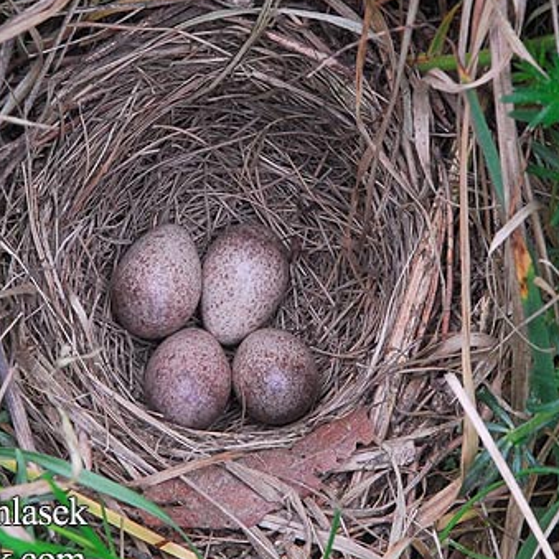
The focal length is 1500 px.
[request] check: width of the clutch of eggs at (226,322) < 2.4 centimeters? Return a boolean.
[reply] False
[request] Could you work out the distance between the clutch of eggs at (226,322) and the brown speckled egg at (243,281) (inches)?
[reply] 0.3 inches
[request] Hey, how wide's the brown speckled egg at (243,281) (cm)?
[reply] 1.5 centimeters
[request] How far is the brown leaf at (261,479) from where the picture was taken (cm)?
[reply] 23.8 centimeters
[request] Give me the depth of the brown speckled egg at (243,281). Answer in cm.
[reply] 27.3 centimeters
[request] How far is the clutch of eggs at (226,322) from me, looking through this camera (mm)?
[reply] 275 millimeters
